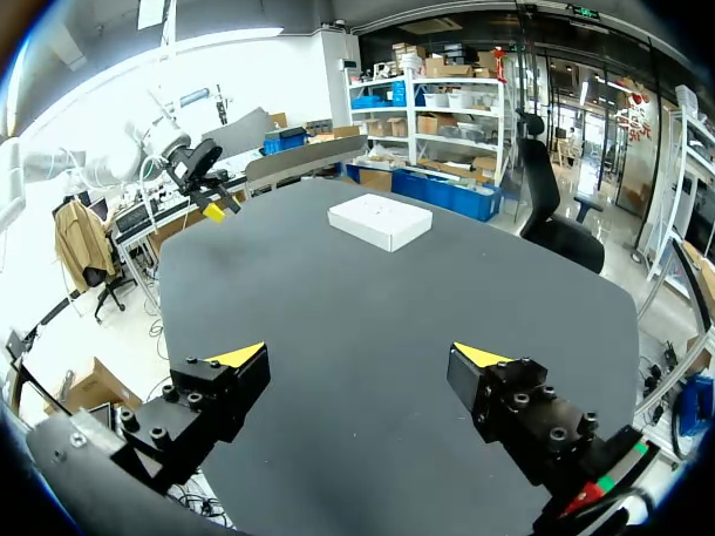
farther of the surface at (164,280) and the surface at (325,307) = The surface at (164,280).
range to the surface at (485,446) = 17.5 centimeters.
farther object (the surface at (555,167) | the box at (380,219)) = The surface at (555,167).
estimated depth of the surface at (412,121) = 259.4 centimeters.
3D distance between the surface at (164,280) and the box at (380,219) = 53.8 centimeters.
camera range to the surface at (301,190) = 87.0 centimeters.
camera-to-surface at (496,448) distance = 16.9 centimeters.
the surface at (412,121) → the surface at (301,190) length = 245.0 centimeters.
